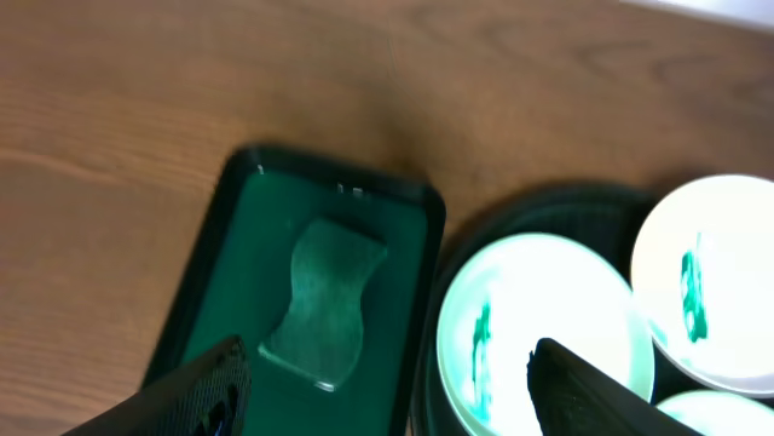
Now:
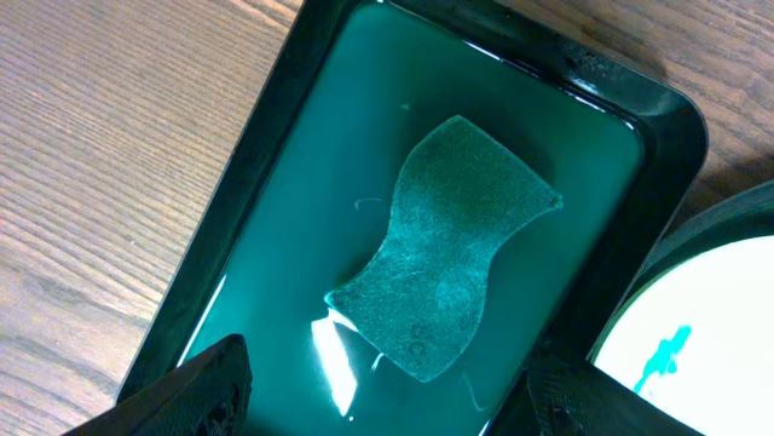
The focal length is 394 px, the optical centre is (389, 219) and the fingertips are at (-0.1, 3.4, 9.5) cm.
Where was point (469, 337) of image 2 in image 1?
[358, 347]
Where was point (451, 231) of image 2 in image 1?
[329, 284]
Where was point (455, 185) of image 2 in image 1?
[325, 257]
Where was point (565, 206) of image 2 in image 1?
[390, 253]
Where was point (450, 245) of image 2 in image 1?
[331, 293]
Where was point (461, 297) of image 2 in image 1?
[346, 322]
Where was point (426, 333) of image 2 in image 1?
[329, 352]
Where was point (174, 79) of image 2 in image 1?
[131, 241]
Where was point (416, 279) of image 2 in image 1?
[315, 319]
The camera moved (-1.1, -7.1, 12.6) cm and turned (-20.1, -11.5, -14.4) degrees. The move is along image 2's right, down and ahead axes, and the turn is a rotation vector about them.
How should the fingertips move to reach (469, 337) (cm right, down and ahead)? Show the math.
In image 1: (358, 347)
Lens distortion: small
With the camera's turn undone = (358, 347) rotated by (20.1, 11.5, 14.4) degrees = (424, 204)
Parallax in y = 204 - 337 = -133 px
Pixels from centre = 204 - 219 = -15 px
Depth = (focal length * move down - pixels from centre * move ahead) / parallax = (394 * (-7.1) - (-15) * 12.6) / (-133) = (-2797.4 - (-189)) / (-133) = -2608.4 / (-133) = 19.6 cm
Right of the camera = (x - centre x) * depth / focal length = (469 - 389) * 19.6 / 394 = 4.0 cm
Down from the camera = (y - centre y) * depth / focal length = (337 - 219) * 19.6 / 394 = 5.9 cm
Offset = (right, down, depth) - fingertips = (4.0, 5.9, 19.6) - (-0.1, 3.4, 9.5) = (4.1, 2.5, 10.1) cm
Between the fingers? no
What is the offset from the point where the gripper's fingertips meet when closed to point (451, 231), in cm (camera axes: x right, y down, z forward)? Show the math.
In image 1: (329, 284)
Lens distortion: small
With the camera's turn undone = (329, 284) rotated by (20.1, 11.5, 14.4) degrees = (412, 138)
Parallax in y = 138 - 231 = -93 px
Pixels from centre = 138 - 219 = -81 px
Depth = (focal length * move down - pixels from centre * move ahead) / parallax = (394 * (-7.1) - (-81) * 12.6) / (-93) = (-2797.4 - (-1020.6)) / (-93) = -1776.8 / (-93) = 19.1 cm
Right of the camera = (x - centre x) * depth / focal length = (451 - 389) * 19.1 / 394 = 3.0 cm
Down from the camera = (y - centre y) * depth / focal length = (231 - 219) * 19.1 / 394 = 0.6 cm
Offset = (right, down, depth) - fingertips = (3.0, 0.6, 19.1) - (-0.1, 3.4, 9.5) = (3.1, -2.8, 9.6) cm
Between the fingers? no
